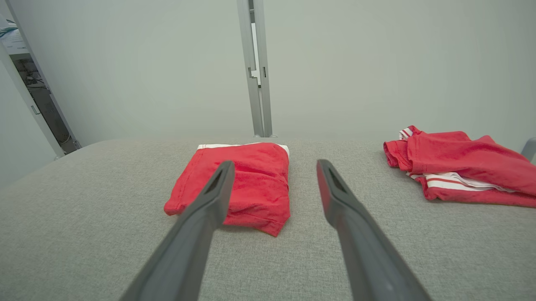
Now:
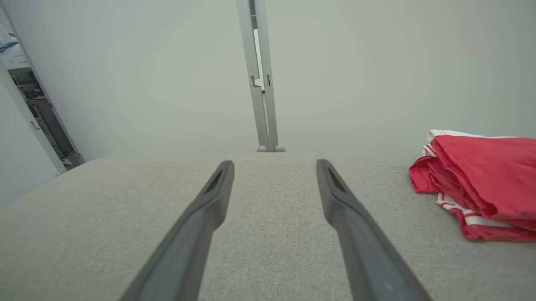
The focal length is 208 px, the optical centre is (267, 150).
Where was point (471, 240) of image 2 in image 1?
[430, 200]
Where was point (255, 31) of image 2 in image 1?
[253, 25]
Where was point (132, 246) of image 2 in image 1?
[145, 207]
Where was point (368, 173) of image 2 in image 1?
[351, 153]
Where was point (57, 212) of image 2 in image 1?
[68, 184]
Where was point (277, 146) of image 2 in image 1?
[271, 135]
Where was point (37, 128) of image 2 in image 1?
[37, 112]
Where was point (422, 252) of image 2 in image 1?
[389, 209]
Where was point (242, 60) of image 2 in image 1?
[240, 52]
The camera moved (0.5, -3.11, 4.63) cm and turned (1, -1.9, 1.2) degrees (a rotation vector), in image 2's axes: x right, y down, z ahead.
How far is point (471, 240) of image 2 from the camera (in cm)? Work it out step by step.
Match in image 1: (430, 200)
Lens distortion: too large to triangulate
Depth ~ 22.0 cm
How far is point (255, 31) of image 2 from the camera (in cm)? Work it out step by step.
Match in image 1: (253, 25)
Lens distortion: small
Corrected for the turn = (253, 25) rotated by (-1, 1.9, -1.2) degrees = (257, 30)
Disparity in x = 257 - 255 = 2 px, too small to triangulate
Depth ~ 64.3 cm
